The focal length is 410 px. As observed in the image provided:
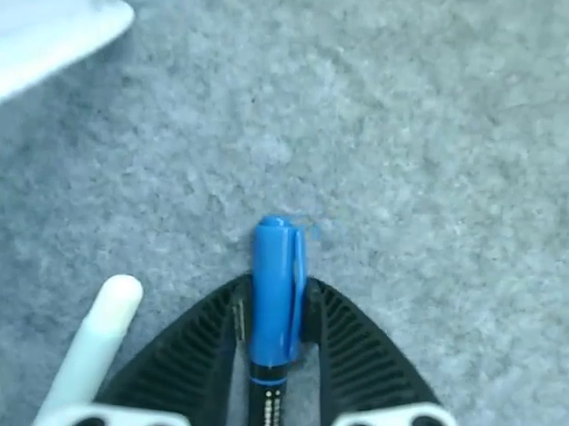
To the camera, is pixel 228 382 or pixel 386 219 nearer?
pixel 228 382

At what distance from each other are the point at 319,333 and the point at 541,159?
83 mm

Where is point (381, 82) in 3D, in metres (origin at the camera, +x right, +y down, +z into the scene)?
(0.028, -0.038, 0.118)

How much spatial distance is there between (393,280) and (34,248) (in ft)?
0.350

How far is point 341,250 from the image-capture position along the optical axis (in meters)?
0.122

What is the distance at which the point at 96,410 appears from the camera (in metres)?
0.072

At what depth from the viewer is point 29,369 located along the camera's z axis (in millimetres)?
126

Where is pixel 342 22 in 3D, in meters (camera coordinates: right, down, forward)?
(0.017, -0.055, 0.117)

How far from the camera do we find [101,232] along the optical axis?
0.122 metres

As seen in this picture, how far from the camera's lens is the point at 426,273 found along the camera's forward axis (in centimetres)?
12.2

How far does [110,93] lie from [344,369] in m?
0.098

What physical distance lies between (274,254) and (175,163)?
0.040 m

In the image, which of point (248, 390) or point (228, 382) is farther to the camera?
point (248, 390)

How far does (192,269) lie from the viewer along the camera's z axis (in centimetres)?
12.3

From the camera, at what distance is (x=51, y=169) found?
121 mm

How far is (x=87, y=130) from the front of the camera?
0.395 ft

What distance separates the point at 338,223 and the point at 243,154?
35 mm

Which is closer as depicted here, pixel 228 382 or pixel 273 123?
pixel 228 382

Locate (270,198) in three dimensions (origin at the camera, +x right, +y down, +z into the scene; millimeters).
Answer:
(-4, -4, 121)

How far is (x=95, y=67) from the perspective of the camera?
119 mm

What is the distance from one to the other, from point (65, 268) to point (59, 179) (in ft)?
0.085
